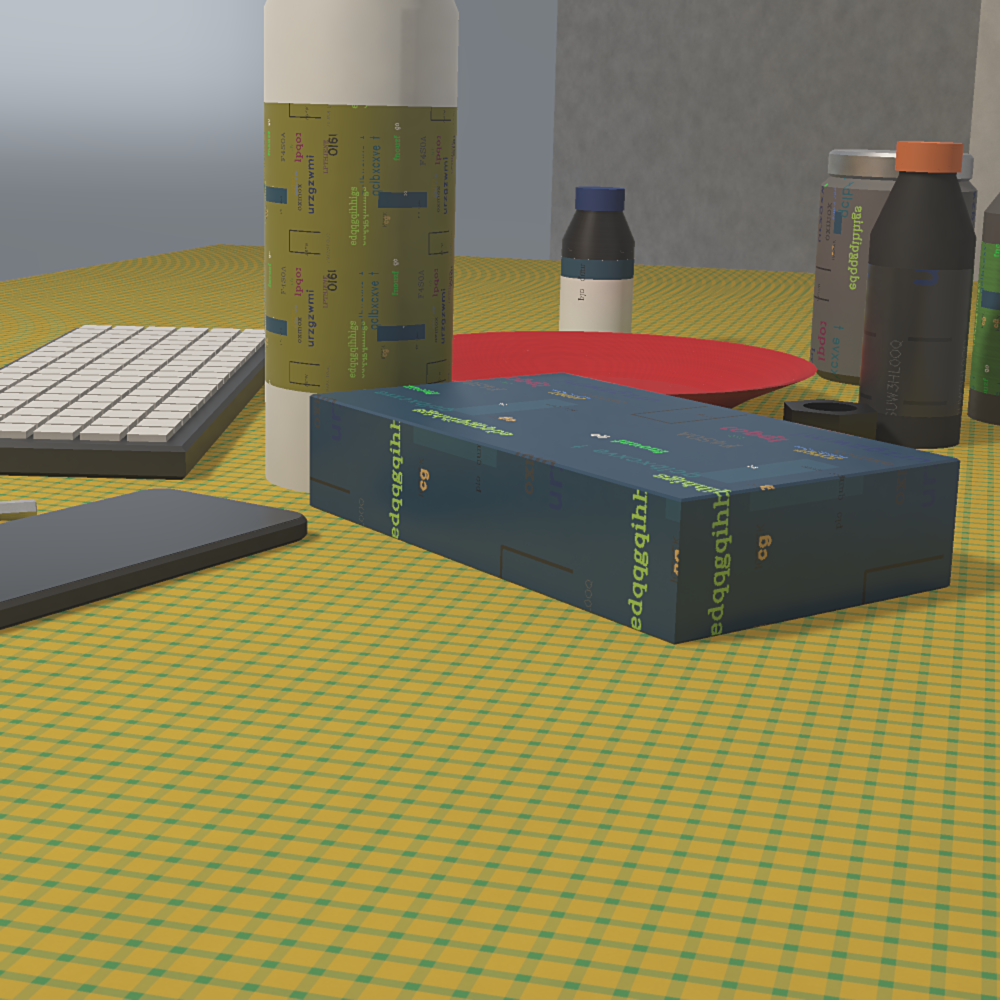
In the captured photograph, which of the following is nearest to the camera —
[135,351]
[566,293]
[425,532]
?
[425,532]

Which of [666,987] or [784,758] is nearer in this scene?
[666,987]

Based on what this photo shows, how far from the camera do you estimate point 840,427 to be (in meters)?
0.795

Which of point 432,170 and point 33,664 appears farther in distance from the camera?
point 432,170

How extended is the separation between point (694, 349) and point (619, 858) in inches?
26.05

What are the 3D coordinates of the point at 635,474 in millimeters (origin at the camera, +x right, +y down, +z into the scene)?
(41, -8, 541)

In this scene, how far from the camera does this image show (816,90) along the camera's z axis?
5.428 metres

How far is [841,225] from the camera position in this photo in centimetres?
100.0

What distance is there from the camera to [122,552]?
574 millimetres

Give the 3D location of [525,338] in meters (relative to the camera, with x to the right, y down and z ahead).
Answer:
(0.015, -0.093, 1.024)

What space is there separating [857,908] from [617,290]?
75.3 centimetres

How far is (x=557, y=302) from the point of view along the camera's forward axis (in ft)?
4.565

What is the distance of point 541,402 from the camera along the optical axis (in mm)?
666

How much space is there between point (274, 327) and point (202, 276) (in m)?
0.839

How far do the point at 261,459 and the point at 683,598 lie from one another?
0.298 m

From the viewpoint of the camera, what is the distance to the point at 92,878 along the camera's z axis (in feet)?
1.168

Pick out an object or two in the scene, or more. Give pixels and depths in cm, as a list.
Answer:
- box (637,499): 52.4 cm
- keyboard (125,400): 80.4 cm

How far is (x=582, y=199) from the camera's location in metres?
1.073
